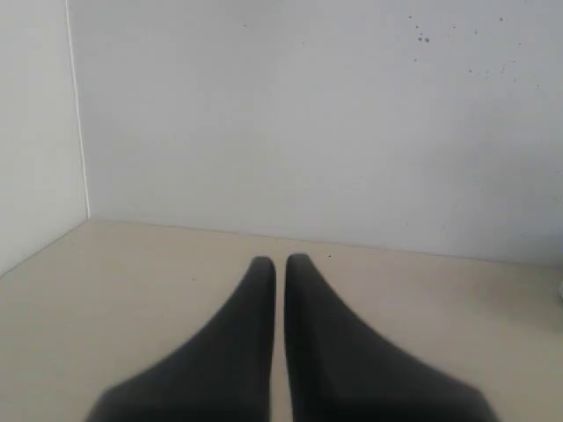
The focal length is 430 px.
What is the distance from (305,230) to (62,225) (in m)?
0.390

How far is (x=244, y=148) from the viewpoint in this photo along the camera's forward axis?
0.669 m

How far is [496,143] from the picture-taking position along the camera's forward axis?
0.604 metres

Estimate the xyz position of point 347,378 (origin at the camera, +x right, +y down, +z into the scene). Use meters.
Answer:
(0.009, 0.026, 0.059)

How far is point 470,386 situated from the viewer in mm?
410

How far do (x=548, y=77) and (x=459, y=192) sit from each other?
0.186 m

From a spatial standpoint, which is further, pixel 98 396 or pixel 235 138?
pixel 235 138

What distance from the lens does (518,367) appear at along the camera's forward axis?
0.436m

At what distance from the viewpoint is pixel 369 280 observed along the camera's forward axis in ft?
1.940

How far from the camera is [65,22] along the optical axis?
2.115 feet

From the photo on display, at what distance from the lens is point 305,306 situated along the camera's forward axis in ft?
0.285

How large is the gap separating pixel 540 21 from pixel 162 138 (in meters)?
0.546

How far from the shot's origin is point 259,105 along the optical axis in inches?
25.28

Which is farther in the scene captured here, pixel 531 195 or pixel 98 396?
pixel 531 195

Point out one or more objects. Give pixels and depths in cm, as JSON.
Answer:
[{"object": "side wall", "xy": [35, 132], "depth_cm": 61.7}]

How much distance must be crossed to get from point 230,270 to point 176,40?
34.0cm

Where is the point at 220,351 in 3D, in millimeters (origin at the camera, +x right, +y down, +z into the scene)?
(-9, 25, 69)

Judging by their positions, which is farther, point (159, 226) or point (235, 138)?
point (159, 226)
